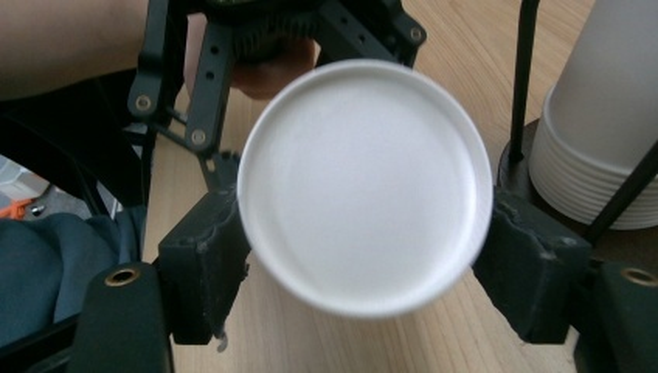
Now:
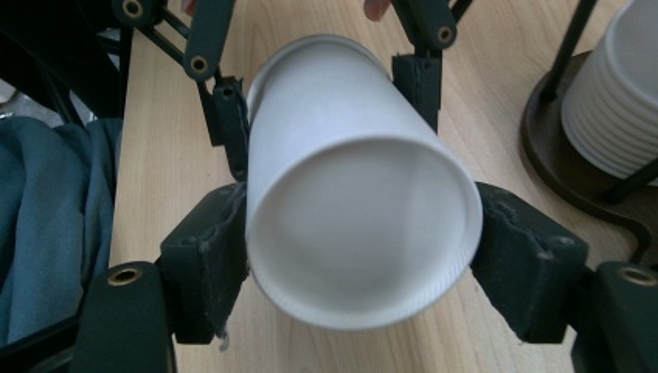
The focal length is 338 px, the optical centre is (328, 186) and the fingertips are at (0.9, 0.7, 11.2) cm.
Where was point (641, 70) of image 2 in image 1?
[573, 135]
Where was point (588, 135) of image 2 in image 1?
[553, 190]
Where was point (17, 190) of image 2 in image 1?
[56, 282]
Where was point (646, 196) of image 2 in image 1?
[609, 241]
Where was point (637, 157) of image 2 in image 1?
[595, 205]
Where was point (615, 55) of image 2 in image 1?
[551, 124]
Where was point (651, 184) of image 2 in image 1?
[611, 227]
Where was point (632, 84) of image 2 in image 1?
[570, 147]
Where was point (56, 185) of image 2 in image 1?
[89, 273]
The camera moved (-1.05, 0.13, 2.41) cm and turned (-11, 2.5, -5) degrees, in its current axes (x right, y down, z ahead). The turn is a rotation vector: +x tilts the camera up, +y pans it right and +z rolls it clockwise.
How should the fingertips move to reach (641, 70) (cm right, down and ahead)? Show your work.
Same point in image 1: (573, 135)
Lens distortion: small
Without the rotation = (573, 135) rotated by (11, -2.5, 5) degrees = (567, 90)
Parallax in x = 567 − 641 = -74 px
Pixels from centre = 567 − 328 = 239 px
Depth = (focal length × move right − pixels from centre × move ahead) / parallax = (338 × (-1.05) − 239 × 2.41) / (-74) = (-354.9 − 575.99) / (-74) = -930.89 / (-74) = 12.6 cm
Right of the camera = (x − centre x) × depth / focal length = (641 − 328) × 12.6 / 338 = 11.7 cm
Down from the camera = (y − centre y) × depth / focal length = (70 − 186) × 12.6 / 338 = -4.3 cm
From the fingertips = (right, down, depth) − fingertips = (11.7, -4.3, 12.6) − (0.9, 0.7, 11.2) = (10.8, -5.0, 1.4) cm
Would closing now pinch that exact spot? no
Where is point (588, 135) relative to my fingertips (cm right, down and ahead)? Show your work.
Same point in image 1: (553, 190)
Lens distortion: small
Without the rotation = (553, 190) rotated by (11, -2.5, 5) degrees = (536, 144)
Parallax in x = 536 − 588 = -52 px
Pixels from centre = 536 − 328 = 208 px
Depth = (focal length × move right − pixels from centre × move ahead) / parallax = (338 × (-1.05) − 208 × 2.41) / (-52) = (-354.9 − 501.28) / (-52) = -856.18 / (-52) = 16.5 cm
Right of the camera ≈ 12.9 cm
Down from the camera ≈ -2.5 cm
From the fingertips = (right, down, depth) − fingertips = (12.9, -2.5, 16.5) − (0.9, 0.7, 11.2) = (12.0, -3.2, 5.3) cm
Would closing now pinch that exact spot? no
